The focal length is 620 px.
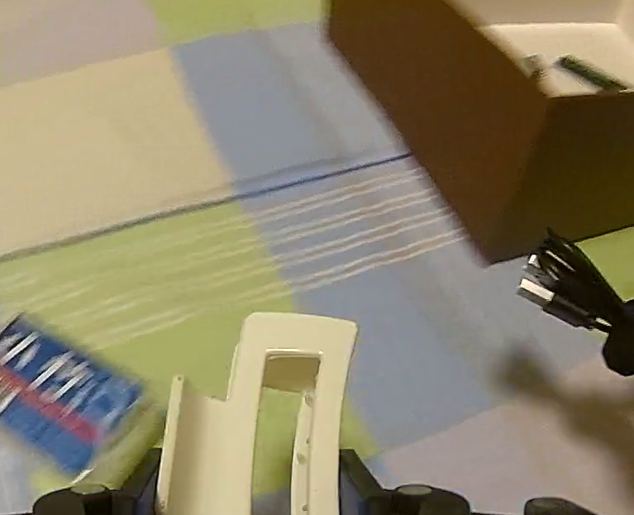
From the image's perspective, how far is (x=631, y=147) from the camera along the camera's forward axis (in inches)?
11.79

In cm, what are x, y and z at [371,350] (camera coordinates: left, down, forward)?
(-2.7, 4.4, 29.7)

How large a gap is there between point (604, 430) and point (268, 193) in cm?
22.7

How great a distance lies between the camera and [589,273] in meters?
0.22

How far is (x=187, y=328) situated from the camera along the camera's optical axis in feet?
0.97

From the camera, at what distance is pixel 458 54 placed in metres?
0.31

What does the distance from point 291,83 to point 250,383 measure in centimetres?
32.2

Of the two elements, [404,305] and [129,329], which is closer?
[129,329]

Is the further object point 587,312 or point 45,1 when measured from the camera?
point 45,1

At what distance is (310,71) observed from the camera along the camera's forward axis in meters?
0.44

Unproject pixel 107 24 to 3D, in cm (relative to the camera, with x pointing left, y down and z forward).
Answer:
(16.9, -19.8, 46.9)

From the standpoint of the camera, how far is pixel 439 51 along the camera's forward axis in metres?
0.32

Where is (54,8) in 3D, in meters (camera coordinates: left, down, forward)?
(0.226, -0.227, 0.483)

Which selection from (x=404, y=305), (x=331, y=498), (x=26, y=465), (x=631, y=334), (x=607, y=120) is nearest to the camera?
(x=331, y=498)

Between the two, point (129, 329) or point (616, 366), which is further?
point (129, 329)

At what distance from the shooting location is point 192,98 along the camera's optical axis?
16.12 inches

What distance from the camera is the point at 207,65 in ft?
1.43

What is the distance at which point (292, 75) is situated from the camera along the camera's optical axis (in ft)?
1.43

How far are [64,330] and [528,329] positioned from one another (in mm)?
239

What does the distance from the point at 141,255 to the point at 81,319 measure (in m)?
0.05

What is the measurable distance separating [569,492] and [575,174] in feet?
0.52

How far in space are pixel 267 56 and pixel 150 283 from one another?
0.733ft

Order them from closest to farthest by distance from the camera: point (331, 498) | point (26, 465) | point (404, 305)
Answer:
1. point (331, 498)
2. point (26, 465)
3. point (404, 305)
